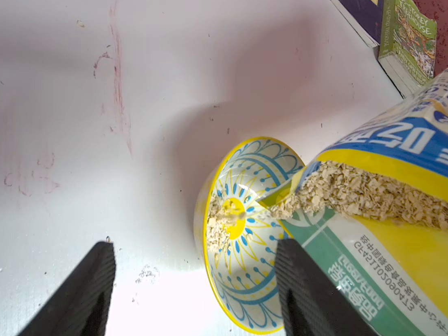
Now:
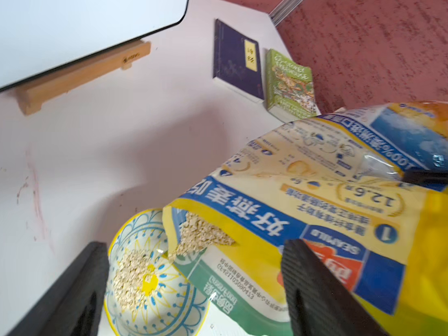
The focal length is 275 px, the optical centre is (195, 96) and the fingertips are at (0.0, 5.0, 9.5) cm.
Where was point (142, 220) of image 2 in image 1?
[251, 148]
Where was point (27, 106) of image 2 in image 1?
out of view
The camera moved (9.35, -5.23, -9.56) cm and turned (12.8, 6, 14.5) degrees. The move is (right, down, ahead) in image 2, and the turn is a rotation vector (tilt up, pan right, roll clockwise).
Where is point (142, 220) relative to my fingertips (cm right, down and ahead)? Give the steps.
In image 1: (251, 148)
Lens distortion: small
Corrected for the turn = (251, 148) rotated by (-12.8, -6, -14.5) degrees = (244, 200)
Disparity in x = 244 - 142 = 102 px
Pixels from centre = 244 - 195 = 49 px
Depth = (focal length · move right - pixels from centre · move ahead) / disparity = (275 · 9.35 - 49 · (-9.56)) / 102 = (2571.25 - (-468.44)) / 102 = 3039.69 / 102 = 29.8 cm
Right of the camera ≈ -5.8 cm
Down from the camera ≈ 12.6 cm
Offset = (right, down, depth) - fingertips = (-5.8, 12.6, 29.8) - (0.0, 5.0, 9.5) = (-5.8, 7.6, 20.3) cm
Would the fingertips close on that exact spot? no
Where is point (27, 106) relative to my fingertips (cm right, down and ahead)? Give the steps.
In image 1: out of view, so can't triangulate
Depth ≈ 29.3 cm
Right of the camera ≈ -17.9 cm
Down from the camera ≈ 0.9 cm
Offset = (right, down, depth) - fingertips = (-17.9, 0.9, 29.3) - (0.0, 5.0, 9.5) = (-17.9, -4.1, 19.8) cm
Would the fingertips close on that exact spot? no
